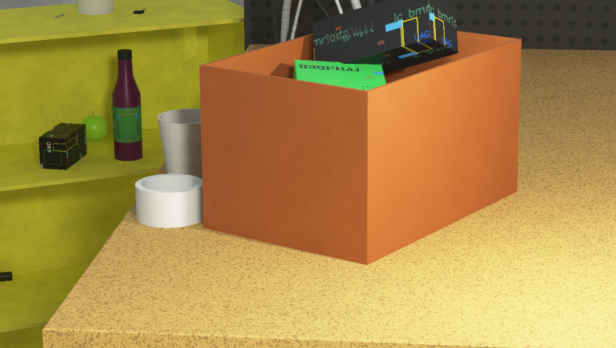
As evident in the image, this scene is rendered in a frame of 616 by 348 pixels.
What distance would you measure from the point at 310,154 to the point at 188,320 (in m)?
0.299

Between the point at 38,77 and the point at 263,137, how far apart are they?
160.7 cm

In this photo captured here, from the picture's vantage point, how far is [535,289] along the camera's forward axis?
6.399 feet

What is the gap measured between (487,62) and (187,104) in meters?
1.633

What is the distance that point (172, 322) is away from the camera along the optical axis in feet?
6.082

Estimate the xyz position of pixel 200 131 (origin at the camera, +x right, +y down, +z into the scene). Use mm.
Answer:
(-151, -59, 2308)

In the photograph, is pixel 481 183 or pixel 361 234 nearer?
pixel 361 234

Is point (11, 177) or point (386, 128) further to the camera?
point (11, 177)

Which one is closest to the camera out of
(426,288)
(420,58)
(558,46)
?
(426,288)

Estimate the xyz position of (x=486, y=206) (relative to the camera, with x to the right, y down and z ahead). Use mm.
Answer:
(244, 44, 2265)

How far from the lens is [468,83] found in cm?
217.0

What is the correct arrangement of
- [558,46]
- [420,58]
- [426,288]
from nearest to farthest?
[426,288], [420,58], [558,46]

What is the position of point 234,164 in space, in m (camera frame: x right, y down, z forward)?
(-0.095, -0.013, 2.126)

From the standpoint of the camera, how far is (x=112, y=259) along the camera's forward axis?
6.766 feet

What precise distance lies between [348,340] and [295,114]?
35.9cm

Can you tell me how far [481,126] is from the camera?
221.8cm

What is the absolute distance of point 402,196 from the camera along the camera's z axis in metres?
2.079

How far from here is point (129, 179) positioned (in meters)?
3.744

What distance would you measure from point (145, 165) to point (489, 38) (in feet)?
4.261

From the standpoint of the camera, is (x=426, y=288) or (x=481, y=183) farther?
(x=481, y=183)

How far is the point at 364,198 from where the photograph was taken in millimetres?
2016

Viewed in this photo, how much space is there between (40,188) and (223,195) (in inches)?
62.51

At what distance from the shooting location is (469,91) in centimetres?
217.7
